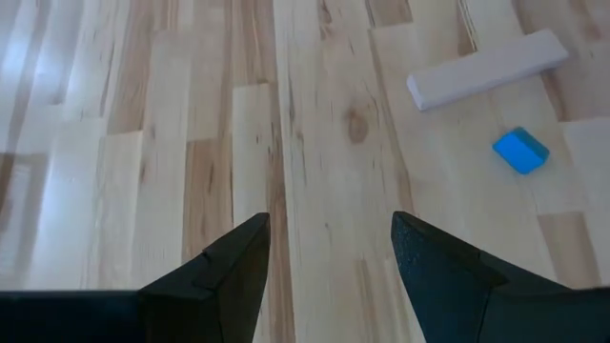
If the hand sits mid-frame, which side of it, left or right, has less room to spare because of the blue block at x=518, y=147?
Options: left | right
Answer:
right
Suppose a robot must pull the blue block at x=518, y=147, not push it, so it lines up with the image centre. Which side of the blue block at x=518, y=147 should the gripper hold, right or left?
Options: left | right
Answer:
left
If this photo were printed as a transparency, would the plain light-wood rectangular block at x=535, y=52 appear on the right or left when viewed face-up?
Options: left | right
Answer:
right
